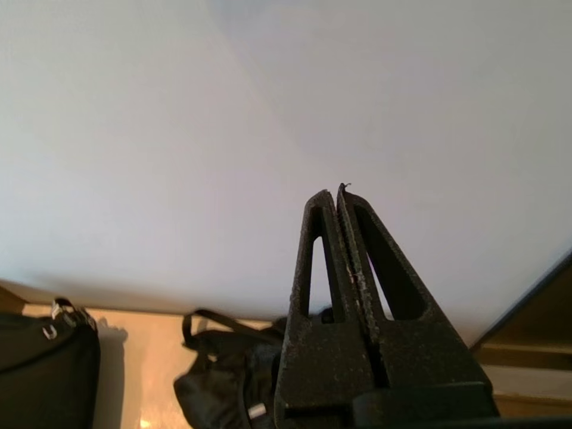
[INFO] camera-to-surface at (243, 280) distance: 76.8 cm
[INFO] camera proximity the surface at (533, 261) vs the surface at (49, 81): the surface at (49, 81)
[INFO] the surface at (486, 106) z-depth: 40.1 cm
[INFO] camera proximity the surface at (76, 88) vs the surface at (86, 410): the surface at (76, 88)
[INFO] camera depth of the surface at (277, 291): 79.0 cm
[INFO] the surface at (76, 88) distance from the surface at (533, 261): 70.9 cm
